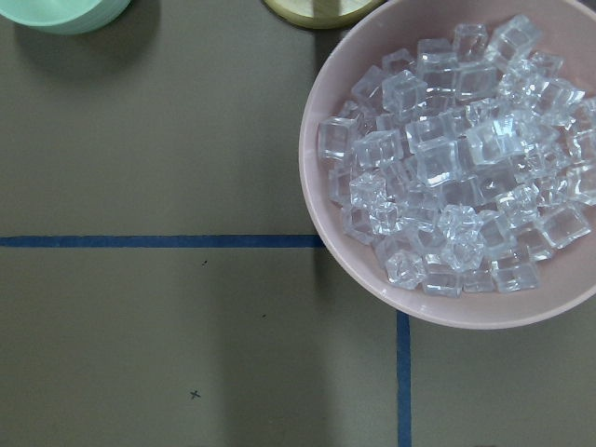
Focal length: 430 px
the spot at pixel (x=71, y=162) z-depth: 373 millimetres.
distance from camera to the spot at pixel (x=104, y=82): 373 millimetres.
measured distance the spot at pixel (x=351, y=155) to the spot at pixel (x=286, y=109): 93 millimetres.
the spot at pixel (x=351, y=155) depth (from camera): 291 millimetres.
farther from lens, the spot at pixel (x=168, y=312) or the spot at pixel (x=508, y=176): The spot at pixel (x=168, y=312).
